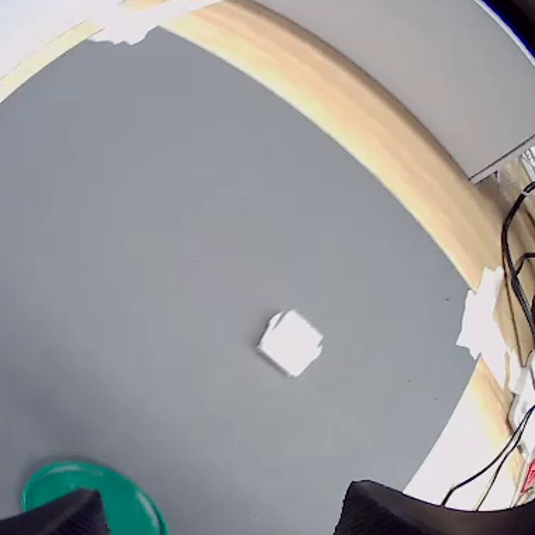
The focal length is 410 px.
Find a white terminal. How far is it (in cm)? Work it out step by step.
Pixel: (289, 342)
Edges: (268, 321), (310, 363)
Apparent size = sqrt((310 - 268)^2 + (363 - 321)^2) = 59 px
Actual size: about 3.0 cm
Distance = focal length * actual size / apparent size = 410 * 3.0 / 59 = 20.8 cm
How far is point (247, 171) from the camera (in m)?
0.22
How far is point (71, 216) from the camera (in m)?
0.20
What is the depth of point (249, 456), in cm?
19.0
